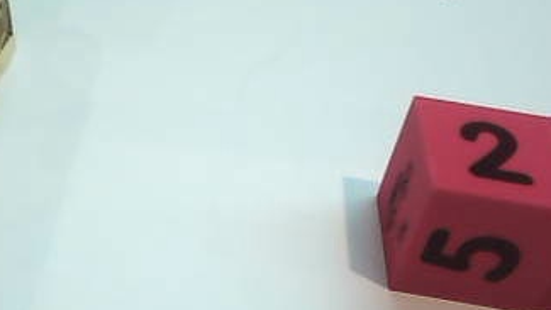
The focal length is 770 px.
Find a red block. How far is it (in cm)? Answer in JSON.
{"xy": [480, 199], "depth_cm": 24.4}
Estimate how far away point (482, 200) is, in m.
0.244
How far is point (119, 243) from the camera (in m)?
0.277
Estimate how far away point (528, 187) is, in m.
0.248
